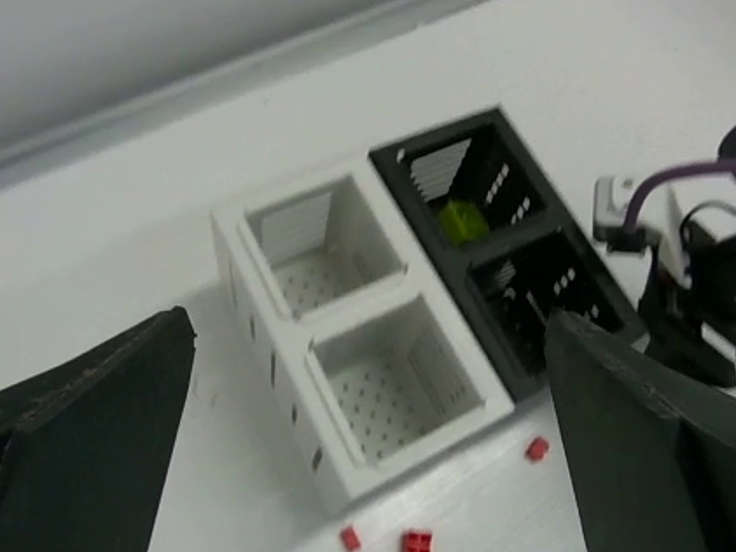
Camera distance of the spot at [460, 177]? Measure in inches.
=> 21 inches.
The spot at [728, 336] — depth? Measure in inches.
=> 18 inches.
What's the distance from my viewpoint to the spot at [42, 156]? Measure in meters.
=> 0.58 meters.
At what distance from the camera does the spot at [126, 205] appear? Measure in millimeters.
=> 554 millimeters.
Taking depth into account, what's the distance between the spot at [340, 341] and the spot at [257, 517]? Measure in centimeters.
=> 15 centimeters.
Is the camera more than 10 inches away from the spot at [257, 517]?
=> Yes.
